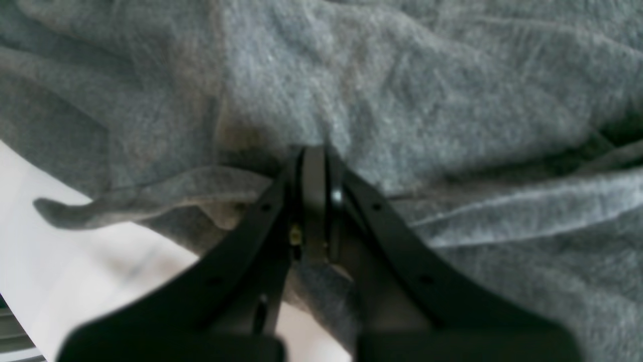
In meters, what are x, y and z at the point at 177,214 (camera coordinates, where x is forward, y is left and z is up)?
(0.134, 0.071, -0.016)

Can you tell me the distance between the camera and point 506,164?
11.3 centimetres

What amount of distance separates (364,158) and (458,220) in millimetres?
44

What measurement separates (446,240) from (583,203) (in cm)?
5.0

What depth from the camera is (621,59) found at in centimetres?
10.1

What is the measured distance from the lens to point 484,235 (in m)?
0.108

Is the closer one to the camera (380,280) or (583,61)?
(380,280)

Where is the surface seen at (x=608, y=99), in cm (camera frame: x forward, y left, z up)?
(10.5, -11.2, 3.2)

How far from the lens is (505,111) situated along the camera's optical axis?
11.1 centimetres

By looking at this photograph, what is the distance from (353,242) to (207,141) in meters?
0.088

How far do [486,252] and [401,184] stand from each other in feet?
0.141

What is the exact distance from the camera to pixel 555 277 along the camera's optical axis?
10.3 cm

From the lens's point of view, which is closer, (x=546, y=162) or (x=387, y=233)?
(x=387, y=233)

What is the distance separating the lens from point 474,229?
0.107 m

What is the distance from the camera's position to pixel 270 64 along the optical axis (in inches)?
4.84

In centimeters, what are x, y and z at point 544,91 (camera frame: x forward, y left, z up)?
(11.1, -9.0, 3.6)

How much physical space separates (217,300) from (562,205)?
120mm

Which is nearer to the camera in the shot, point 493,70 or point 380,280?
point 380,280

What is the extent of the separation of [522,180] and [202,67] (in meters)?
0.146

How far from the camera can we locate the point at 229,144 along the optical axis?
0.127 metres

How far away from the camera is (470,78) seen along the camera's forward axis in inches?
4.49
